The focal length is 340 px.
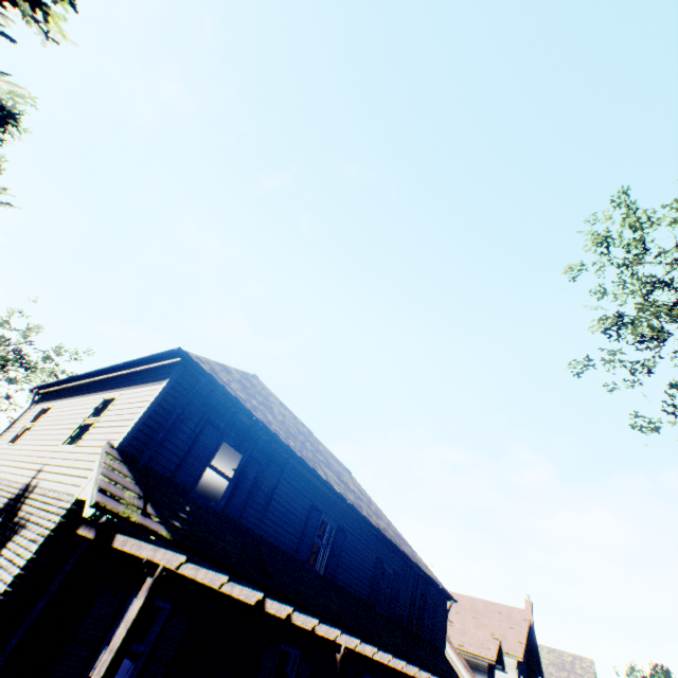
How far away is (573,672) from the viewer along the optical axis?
1576 inches

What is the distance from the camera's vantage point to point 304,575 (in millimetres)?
10070

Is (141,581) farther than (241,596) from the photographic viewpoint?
Yes

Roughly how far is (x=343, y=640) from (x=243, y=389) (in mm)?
6926

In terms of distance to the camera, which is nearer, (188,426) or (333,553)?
(188,426)

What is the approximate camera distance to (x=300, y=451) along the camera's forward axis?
37.8ft

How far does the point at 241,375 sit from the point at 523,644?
36.2 meters

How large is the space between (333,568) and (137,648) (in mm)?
6497

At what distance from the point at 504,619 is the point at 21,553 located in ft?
137

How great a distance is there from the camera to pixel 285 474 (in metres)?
10.6

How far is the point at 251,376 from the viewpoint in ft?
50.2

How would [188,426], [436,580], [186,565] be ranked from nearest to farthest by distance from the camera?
[186,565]
[188,426]
[436,580]

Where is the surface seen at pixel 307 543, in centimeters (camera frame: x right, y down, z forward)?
(-100, 658, 1088)

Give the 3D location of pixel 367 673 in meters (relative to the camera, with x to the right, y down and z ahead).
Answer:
(1.02, 12.12, 12.30)

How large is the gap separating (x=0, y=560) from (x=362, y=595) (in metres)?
11.3

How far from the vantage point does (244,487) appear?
9.27 m

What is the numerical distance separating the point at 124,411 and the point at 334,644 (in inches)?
267

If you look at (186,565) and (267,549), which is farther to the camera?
(267,549)

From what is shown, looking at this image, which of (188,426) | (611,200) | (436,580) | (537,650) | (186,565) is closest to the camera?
(186,565)

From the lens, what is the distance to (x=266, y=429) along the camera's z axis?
975cm

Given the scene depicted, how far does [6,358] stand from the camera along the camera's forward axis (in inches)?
1622

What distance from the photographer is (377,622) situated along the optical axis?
40.8 feet

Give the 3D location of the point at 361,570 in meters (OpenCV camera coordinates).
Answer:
(0.88, 8.90, 13.04)
